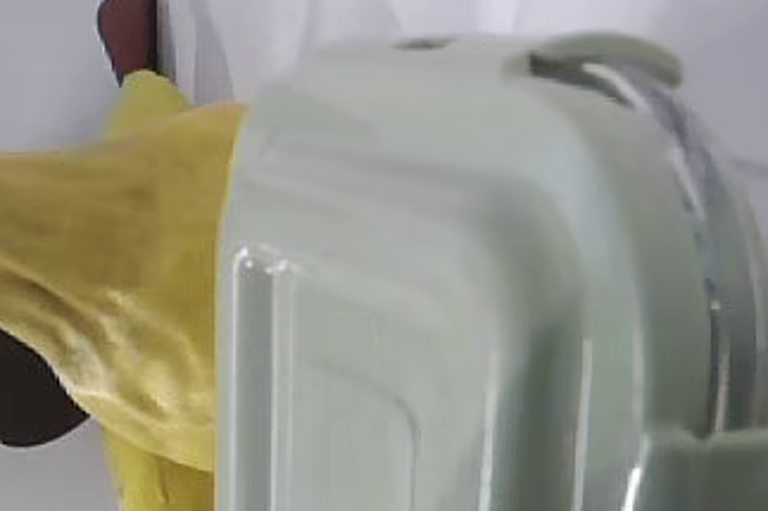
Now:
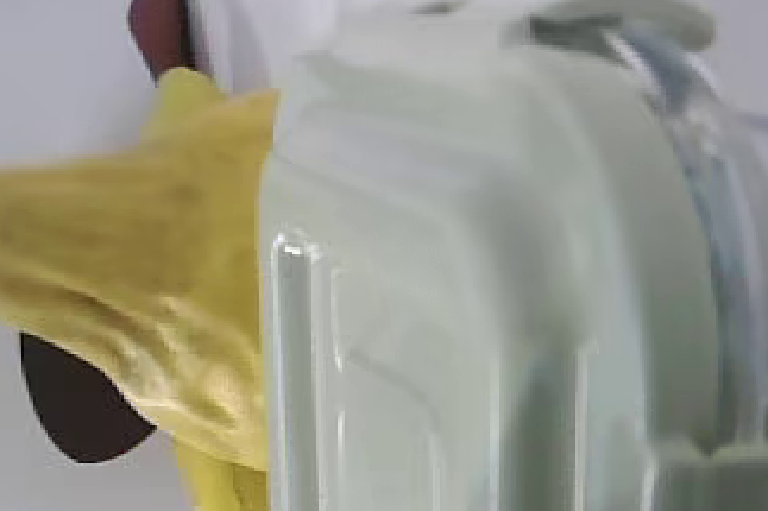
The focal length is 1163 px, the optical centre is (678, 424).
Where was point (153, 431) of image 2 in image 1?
[85, 419]
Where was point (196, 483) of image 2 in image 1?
[122, 475]
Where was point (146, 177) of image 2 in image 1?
[104, 175]
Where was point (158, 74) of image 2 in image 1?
[122, 75]
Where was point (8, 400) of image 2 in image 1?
out of view
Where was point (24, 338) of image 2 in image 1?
out of view
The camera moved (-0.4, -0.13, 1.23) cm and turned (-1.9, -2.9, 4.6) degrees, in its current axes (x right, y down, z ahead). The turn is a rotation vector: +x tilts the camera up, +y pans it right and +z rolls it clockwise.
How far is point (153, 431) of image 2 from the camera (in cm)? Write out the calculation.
Same point in image 1: (85, 419)
Lens distortion: small
Without the rotation = (85, 419) rotated by (1.9, 2.9, -4.6) degrees = (157, 425)
Shift in y = 425 - 431 = -6 px, too small to triangulate
Depth: about 32.2 cm
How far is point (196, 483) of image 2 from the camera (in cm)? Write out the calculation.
Same point in image 1: (122, 475)
Lens distortion: small
Without the rotation = (122, 475) rotated by (1.9, 2.9, -4.6) degrees = (198, 477)
Shift in y = 477 - 483 = -6 px, too small to triangulate
Depth: about 28.2 cm
